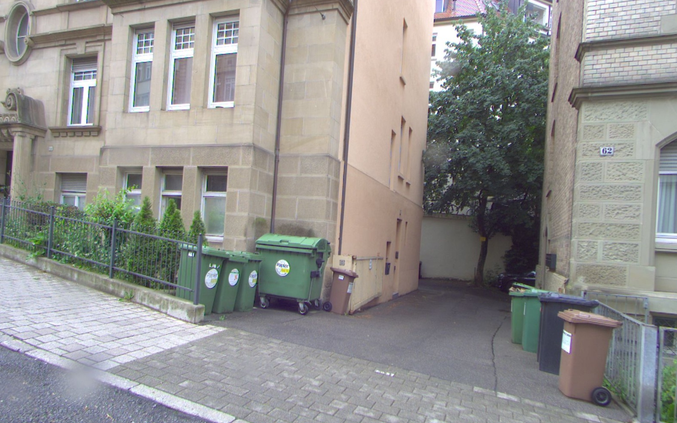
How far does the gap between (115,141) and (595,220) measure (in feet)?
32.9

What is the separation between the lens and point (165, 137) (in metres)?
9.30

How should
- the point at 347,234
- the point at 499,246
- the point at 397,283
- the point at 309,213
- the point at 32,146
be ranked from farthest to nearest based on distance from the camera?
the point at 499,246 > the point at 397,283 > the point at 32,146 > the point at 347,234 > the point at 309,213

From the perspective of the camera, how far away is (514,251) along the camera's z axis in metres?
25.2

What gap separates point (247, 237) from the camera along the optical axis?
27.5 feet

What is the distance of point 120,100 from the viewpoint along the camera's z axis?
984 cm

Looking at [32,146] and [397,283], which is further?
[397,283]

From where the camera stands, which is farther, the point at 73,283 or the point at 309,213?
the point at 309,213

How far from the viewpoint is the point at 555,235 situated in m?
11.6

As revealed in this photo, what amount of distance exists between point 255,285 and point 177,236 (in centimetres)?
172

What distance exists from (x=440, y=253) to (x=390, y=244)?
13.5 metres

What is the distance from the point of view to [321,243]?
27.0ft

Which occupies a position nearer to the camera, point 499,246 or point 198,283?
point 198,283

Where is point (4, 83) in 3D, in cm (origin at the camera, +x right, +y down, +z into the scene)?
(-1004, -370, 1277)

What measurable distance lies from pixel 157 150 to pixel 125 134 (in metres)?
1.04

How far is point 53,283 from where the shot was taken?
24.0 feet

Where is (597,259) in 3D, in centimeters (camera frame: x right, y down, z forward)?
(440, 79, 722)

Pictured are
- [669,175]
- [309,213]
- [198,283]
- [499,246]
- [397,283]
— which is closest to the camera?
[198,283]

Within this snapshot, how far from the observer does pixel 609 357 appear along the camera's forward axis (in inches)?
180

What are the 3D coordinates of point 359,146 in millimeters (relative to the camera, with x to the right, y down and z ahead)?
(541, -1615, 11074)

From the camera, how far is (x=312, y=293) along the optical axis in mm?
8095

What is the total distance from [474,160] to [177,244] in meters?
14.1

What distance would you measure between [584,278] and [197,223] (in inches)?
271
